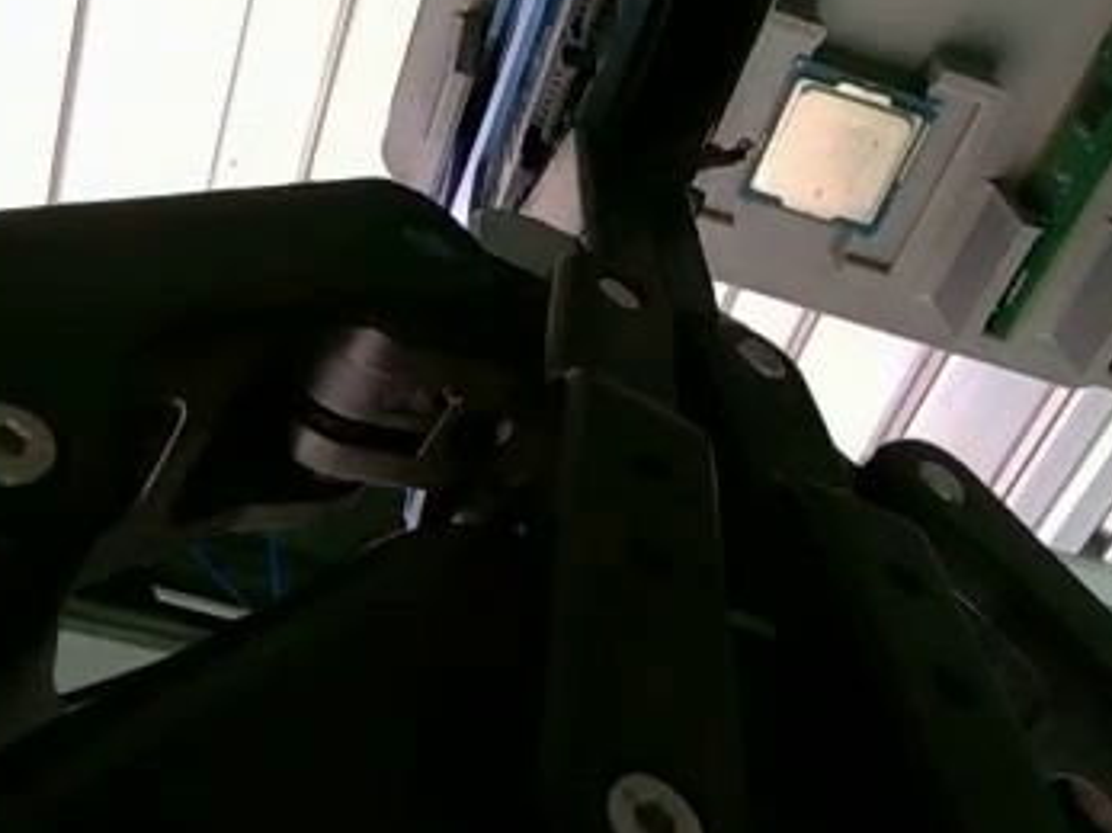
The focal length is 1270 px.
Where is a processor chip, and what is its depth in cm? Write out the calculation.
Location: (844, 139)
Edge pixels: (810, 215), (865, 89)
Size in the image = sqrt((865 - 810)^2 + (215 - 89)^2) = 137 px
Physical size ≈ 3.3 cm
Depth = focal length * physical size / size in the image = 1270 * 3.3 / 137 = 30.6 cm
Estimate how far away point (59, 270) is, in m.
0.091
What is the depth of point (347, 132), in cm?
32.0
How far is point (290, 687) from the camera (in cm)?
7.3
